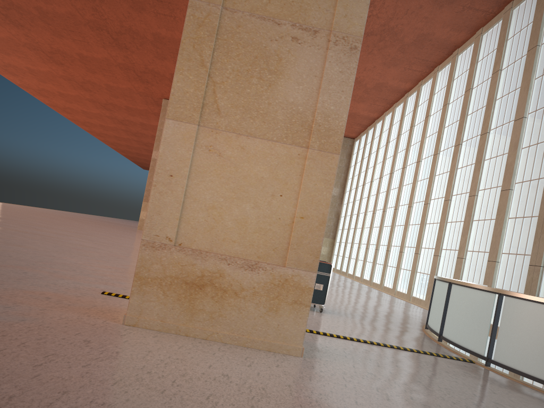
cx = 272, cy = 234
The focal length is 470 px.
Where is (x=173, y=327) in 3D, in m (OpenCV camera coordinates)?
(-1.64, 1.55, 7.87)

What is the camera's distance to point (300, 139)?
806 cm

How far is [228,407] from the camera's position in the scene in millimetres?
5037

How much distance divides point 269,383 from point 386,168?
134ft

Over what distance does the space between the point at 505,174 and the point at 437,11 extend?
11.9m

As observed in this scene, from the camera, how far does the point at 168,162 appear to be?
7.90m

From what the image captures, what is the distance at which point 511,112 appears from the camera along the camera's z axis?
23.8m

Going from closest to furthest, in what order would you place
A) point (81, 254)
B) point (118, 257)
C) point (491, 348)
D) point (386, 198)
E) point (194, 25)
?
point (194, 25), point (491, 348), point (81, 254), point (118, 257), point (386, 198)

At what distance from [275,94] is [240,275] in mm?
3143

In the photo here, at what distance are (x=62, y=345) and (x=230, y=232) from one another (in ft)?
10.3

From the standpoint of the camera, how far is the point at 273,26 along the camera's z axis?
8.04m

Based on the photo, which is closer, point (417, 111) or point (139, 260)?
point (139, 260)

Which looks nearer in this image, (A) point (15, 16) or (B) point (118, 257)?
(B) point (118, 257)

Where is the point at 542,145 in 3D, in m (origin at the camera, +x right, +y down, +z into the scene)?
(11.88, -3.91, 20.63)

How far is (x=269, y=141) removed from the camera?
8030 millimetres

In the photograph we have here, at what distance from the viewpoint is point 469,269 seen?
24.9 metres

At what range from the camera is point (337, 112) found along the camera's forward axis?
8.07 metres

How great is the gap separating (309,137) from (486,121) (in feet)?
71.2

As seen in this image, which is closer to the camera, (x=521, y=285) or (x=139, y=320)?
(x=139, y=320)

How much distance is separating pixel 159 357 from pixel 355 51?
5.91 m

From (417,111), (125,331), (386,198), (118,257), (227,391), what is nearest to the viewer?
(227,391)

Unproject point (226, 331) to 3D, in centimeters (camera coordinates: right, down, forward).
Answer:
(-77, 163, 795)

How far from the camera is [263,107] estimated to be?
803cm
